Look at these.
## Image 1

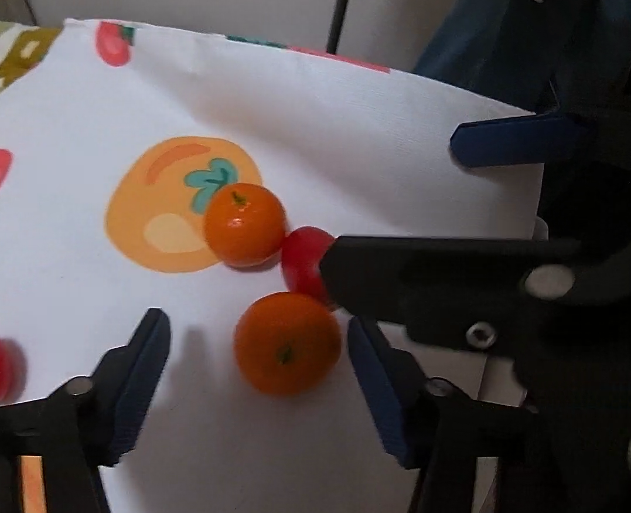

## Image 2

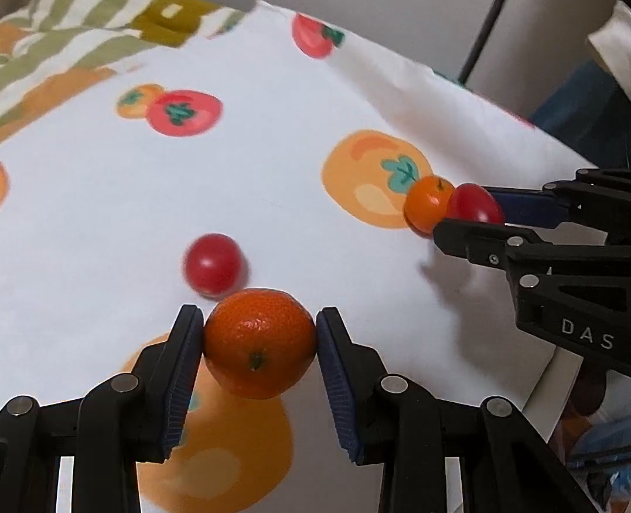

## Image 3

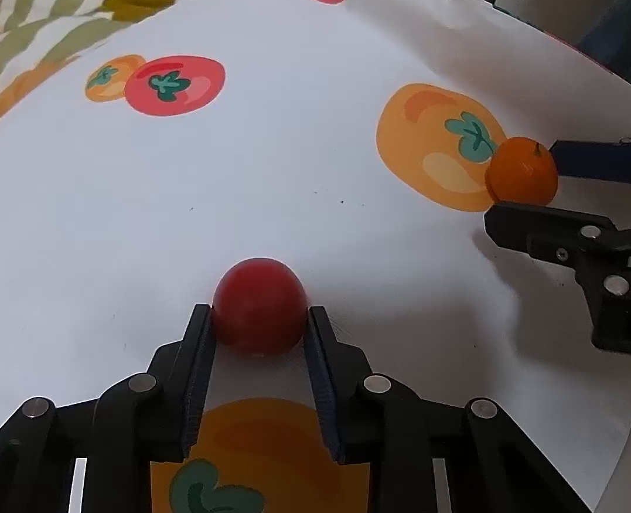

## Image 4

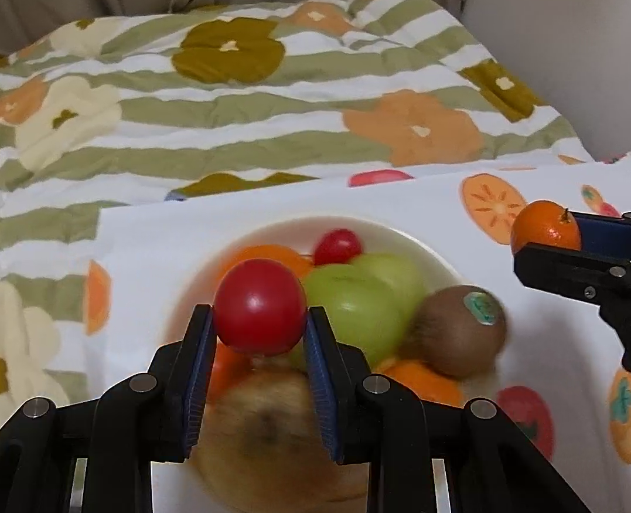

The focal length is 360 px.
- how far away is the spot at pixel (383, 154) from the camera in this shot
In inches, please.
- about 22.9 inches
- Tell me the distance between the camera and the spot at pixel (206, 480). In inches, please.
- about 5.6 inches
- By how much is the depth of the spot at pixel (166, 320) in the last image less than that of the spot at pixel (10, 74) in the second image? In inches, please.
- 10.4 inches
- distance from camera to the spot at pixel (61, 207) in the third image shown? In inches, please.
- about 5.4 inches
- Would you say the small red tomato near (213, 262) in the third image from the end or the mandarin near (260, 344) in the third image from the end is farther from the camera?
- the small red tomato
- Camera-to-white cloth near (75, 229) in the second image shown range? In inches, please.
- about 7.4 inches
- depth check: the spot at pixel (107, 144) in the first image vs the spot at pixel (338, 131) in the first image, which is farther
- the spot at pixel (107, 144) in the first image
